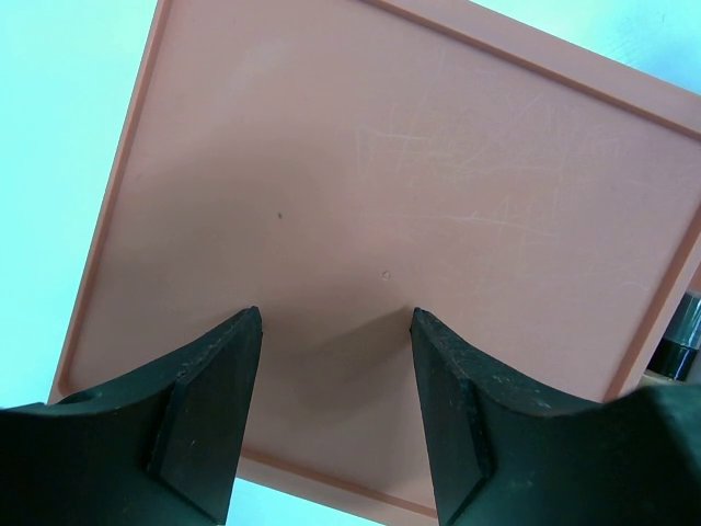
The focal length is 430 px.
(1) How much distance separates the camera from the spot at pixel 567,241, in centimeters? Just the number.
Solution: 15.1
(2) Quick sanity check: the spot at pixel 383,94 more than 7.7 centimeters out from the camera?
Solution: Yep.
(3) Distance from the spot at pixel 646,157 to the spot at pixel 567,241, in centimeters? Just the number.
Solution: 3.8
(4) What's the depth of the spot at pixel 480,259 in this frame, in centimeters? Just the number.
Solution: 15.2
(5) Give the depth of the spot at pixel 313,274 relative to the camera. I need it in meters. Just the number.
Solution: 0.153
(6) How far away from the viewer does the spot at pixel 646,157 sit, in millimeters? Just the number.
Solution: 146
